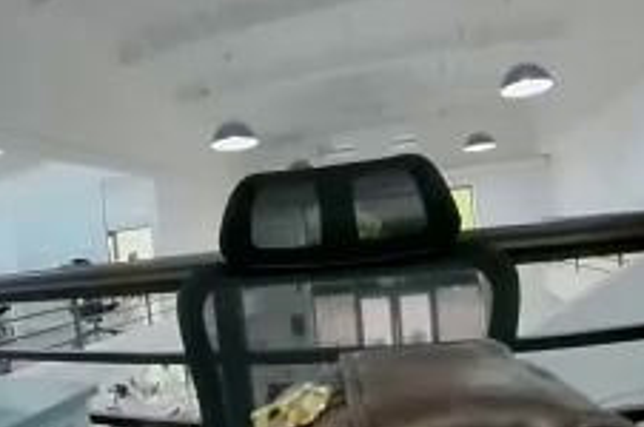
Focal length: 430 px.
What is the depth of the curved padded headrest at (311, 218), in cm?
63.7
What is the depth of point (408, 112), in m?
5.38
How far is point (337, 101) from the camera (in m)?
5.43
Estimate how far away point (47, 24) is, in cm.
380.2
